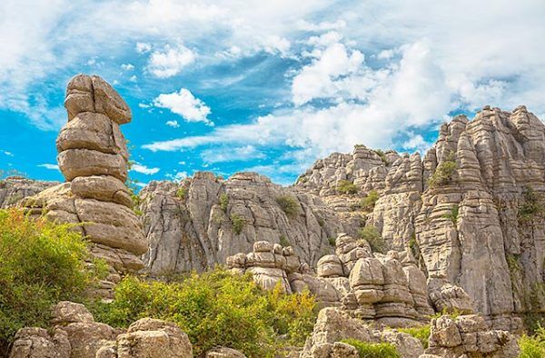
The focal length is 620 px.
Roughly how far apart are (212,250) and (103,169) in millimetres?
34037

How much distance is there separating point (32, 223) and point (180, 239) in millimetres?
40806

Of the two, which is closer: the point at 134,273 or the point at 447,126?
the point at 134,273

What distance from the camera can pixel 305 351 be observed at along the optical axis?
56.2ft

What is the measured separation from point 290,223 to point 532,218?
25.4 meters

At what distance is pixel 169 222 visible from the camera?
59.2 m

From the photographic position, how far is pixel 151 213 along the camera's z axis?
59.2 metres

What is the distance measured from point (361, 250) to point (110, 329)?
27994 millimetres

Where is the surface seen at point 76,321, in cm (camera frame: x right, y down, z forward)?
(-432, 314, 1366)

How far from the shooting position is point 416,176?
6938 centimetres

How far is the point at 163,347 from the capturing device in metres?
10.9

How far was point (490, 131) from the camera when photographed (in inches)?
2709

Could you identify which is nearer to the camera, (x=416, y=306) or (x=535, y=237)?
(x=416, y=306)

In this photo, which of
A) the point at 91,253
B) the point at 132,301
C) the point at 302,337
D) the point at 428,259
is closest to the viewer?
the point at 132,301

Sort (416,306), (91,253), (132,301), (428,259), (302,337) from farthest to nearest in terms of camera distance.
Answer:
1. (428,259)
2. (416,306)
3. (302,337)
4. (91,253)
5. (132,301)

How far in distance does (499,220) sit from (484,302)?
10.3m

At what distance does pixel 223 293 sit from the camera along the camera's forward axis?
21.4 meters

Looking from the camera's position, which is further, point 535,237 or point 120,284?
point 535,237

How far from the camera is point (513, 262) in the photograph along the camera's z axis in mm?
62469

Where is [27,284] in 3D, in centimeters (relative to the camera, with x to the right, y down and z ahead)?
(-609, 263, 1541)

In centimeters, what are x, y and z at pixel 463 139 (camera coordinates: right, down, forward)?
(2089, -432, 6762)

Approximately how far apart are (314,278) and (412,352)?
1863cm

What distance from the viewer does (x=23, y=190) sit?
2657 inches
